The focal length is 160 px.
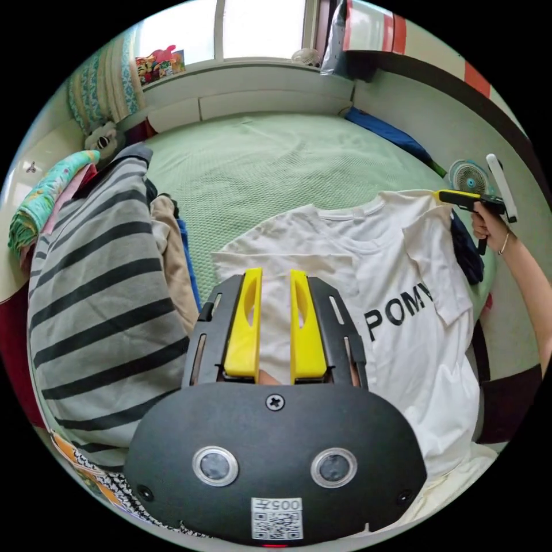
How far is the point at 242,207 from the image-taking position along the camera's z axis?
321 millimetres

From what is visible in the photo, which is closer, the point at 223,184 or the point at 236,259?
the point at 236,259

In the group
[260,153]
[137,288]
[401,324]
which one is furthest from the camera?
[260,153]

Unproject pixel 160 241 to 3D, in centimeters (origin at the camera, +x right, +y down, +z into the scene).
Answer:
(-15.7, -5.2, 17.9)

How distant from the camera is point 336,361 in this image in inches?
2.58

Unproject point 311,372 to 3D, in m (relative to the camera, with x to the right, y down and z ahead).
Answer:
(0.015, 0.040, 0.063)

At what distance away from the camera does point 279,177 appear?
376mm

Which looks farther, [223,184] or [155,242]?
[223,184]

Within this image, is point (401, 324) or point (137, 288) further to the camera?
point (401, 324)

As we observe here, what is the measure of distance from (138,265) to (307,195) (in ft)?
1.184

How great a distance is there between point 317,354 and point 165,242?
0.227 meters

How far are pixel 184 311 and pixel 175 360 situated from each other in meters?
0.075

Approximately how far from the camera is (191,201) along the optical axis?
1.076ft

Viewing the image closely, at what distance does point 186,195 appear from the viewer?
339 mm

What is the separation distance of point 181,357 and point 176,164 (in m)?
0.661

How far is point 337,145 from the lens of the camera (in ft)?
1.755

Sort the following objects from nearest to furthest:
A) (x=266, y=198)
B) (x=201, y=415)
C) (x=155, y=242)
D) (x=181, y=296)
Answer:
(x=201, y=415)
(x=155, y=242)
(x=181, y=296)
(x=266, y=198)

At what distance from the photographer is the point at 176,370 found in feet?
0.385

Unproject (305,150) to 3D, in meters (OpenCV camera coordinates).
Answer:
(0.101, -0.481, 0.477)

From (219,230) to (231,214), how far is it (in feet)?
0.144

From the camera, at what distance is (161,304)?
0.401 ft

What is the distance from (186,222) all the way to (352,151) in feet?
2.306

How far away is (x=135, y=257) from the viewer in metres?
0.111
